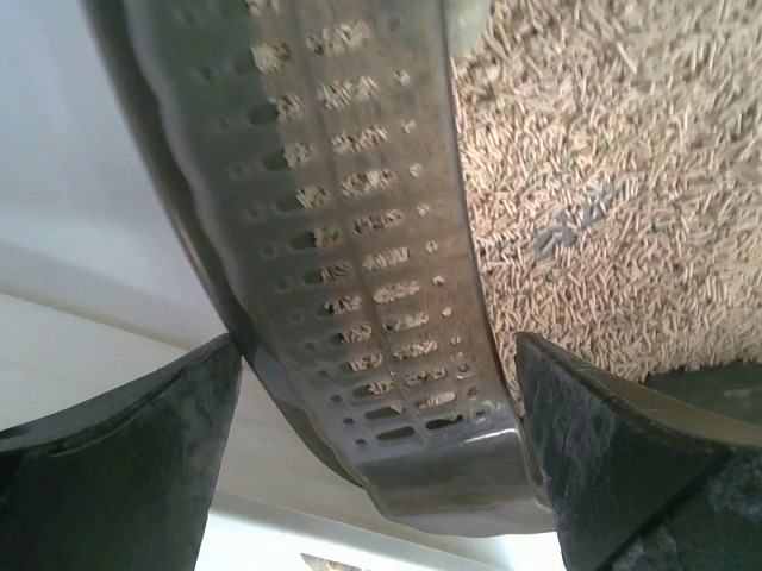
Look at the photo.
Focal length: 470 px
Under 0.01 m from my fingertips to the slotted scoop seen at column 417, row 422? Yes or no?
No.
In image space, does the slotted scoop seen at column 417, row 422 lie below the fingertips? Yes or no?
Yes.
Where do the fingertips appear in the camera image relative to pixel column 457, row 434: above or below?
Above.
